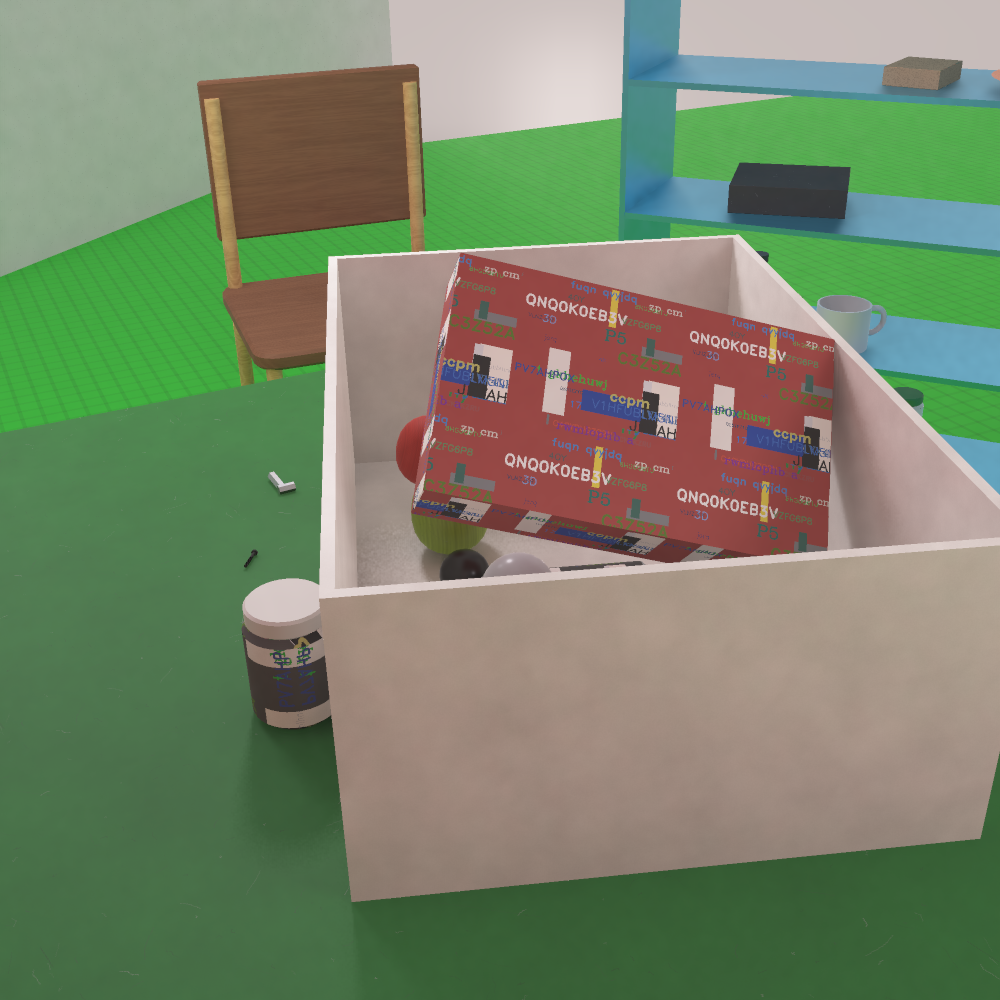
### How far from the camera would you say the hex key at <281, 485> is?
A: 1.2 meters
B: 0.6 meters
A

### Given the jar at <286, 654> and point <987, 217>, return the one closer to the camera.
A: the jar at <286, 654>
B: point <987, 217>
A

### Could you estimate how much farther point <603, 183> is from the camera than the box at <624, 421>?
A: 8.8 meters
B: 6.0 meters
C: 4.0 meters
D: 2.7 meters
C

